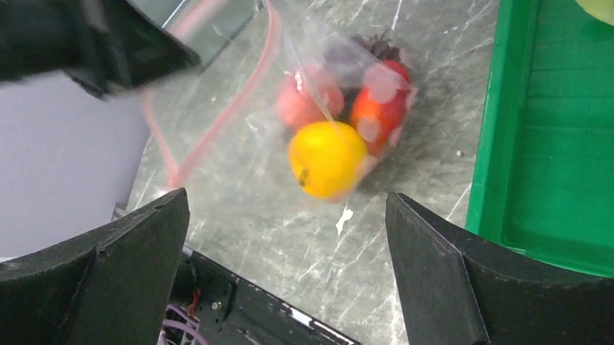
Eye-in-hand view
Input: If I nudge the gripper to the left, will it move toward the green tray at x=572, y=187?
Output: nope
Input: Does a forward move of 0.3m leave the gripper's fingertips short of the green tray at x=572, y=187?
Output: nope
